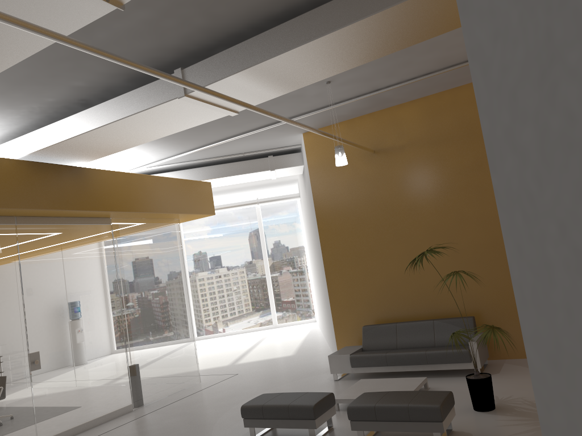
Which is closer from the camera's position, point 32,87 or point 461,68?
point 32,87

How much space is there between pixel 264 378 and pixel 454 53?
644cm

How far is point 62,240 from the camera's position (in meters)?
7.87

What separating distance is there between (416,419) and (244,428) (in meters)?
2.49

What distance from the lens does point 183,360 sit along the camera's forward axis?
9.65 meters

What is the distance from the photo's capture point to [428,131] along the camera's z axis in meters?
8.63

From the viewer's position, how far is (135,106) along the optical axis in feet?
19.6

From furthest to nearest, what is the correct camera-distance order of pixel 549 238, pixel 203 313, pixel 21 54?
pixel 203 313
pixel 21 54
pixel 549 238

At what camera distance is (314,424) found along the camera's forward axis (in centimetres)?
557

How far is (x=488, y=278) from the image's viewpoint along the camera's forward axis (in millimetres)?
8132

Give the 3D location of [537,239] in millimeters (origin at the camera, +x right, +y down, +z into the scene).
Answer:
(654, 58, 1338)

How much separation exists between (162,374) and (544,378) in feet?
28.3

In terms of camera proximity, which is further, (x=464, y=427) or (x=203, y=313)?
(x=203, y=313)

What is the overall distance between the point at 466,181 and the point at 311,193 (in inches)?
118

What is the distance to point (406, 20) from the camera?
4.74 metres

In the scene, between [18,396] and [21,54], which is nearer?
[21,54]

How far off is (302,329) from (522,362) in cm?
891

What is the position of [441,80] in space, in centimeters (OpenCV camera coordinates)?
(238, -218, 796)

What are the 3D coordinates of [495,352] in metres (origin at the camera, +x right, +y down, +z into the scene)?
(3.27, 2.16, 8.07)

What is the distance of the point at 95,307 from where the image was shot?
8.16 metres

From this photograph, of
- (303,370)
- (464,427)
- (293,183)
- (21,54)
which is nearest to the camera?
(21,54)

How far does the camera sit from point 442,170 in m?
8.51

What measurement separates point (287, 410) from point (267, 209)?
12370 millimetres
